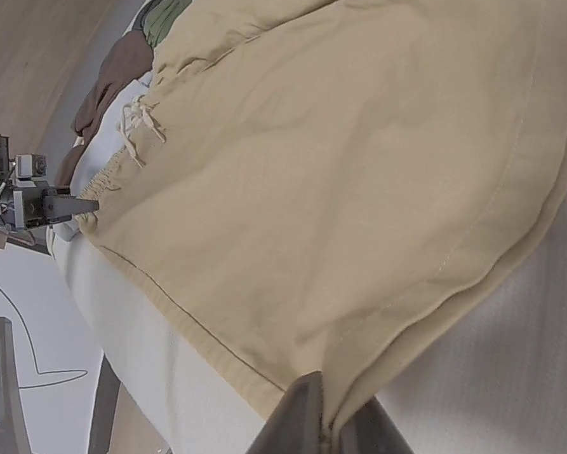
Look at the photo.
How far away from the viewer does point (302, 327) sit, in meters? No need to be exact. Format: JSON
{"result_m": 0.14}
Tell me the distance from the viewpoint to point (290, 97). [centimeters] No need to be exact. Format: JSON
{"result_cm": 21}
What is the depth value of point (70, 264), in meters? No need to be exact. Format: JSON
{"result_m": 0.55}
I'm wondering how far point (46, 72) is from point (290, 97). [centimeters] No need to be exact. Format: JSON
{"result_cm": 101}
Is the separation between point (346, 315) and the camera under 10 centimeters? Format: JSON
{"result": false}
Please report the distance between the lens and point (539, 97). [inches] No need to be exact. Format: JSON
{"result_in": 4}
